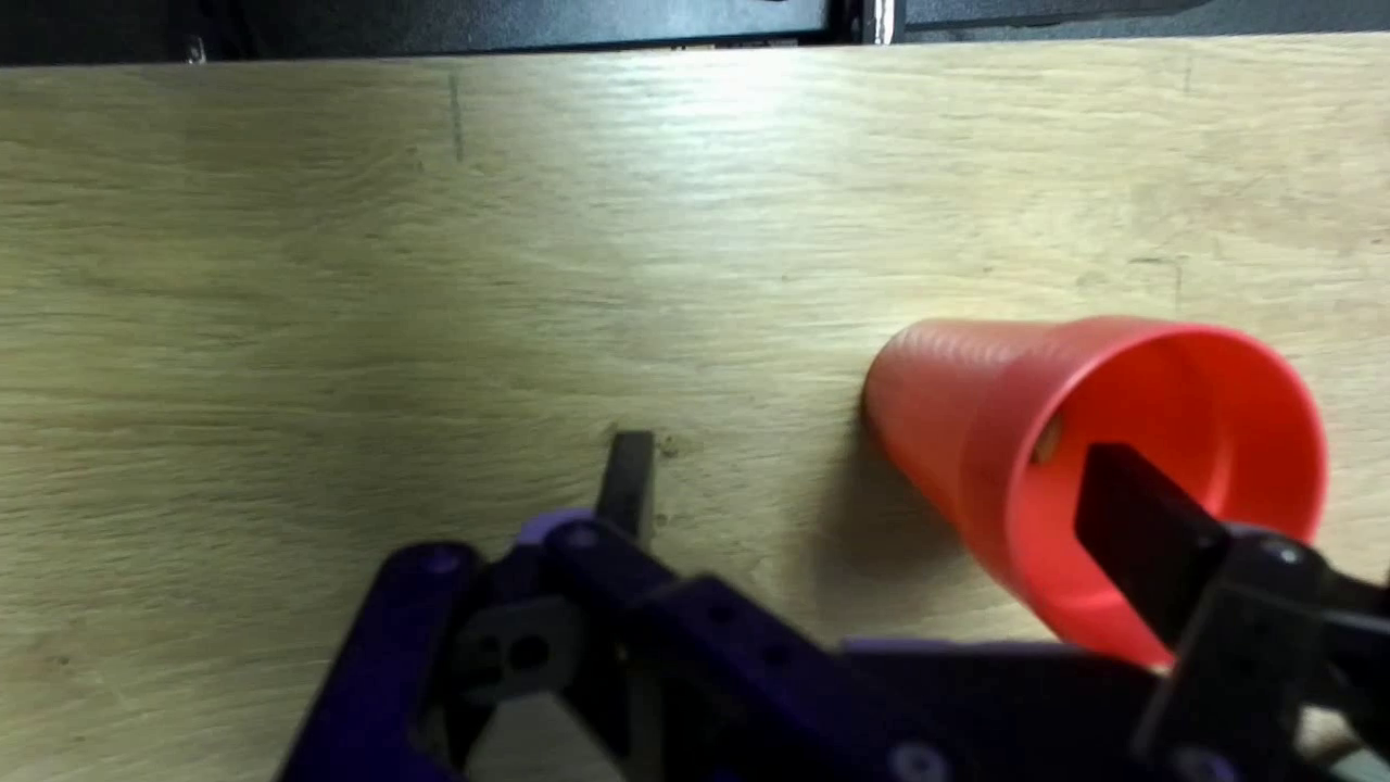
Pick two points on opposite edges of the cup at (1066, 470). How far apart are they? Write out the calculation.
Real size ≈ 7.1 cm
Edge pixels: (972, 552), (1230, 329)
Size in pixels = sqrt((1230 - 972)^2 + (552 - 329)^2) = 341 px
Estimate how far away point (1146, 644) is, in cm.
17.0
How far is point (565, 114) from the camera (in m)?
0.237
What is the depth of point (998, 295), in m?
0.268
